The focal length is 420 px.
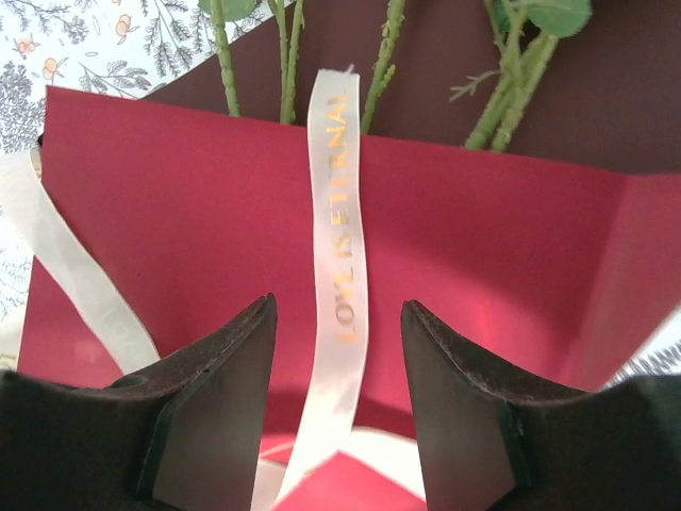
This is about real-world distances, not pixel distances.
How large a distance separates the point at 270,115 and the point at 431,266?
0.133 m

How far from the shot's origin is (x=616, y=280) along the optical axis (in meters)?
0.151

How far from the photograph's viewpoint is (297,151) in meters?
0.186

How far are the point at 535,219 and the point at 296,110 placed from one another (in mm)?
139

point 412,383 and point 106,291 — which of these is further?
point 106,291

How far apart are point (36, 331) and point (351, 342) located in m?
0.160

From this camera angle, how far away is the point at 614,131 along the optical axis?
0.190 metres

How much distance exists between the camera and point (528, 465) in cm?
5.5

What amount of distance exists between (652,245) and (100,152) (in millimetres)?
236

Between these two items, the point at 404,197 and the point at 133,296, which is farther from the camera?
the point at 133,296

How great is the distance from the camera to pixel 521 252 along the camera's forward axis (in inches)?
6.27

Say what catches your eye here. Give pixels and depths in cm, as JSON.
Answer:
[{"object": "lettered ribbon", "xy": [341, 224], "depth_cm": 18.3}, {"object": "green stems", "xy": [285, 59], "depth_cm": 22.5}, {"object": "paper", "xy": [490, 224], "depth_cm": 16.2}]

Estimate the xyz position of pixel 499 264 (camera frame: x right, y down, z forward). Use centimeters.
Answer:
(6.1, 0.4, 16.3)

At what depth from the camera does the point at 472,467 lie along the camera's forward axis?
68 mm

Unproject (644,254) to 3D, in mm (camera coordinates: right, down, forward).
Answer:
(107, 0, 147)

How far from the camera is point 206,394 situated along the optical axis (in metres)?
0.074

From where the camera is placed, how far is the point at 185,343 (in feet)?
0.674

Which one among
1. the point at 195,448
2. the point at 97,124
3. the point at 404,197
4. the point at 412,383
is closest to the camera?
the point at 195,448
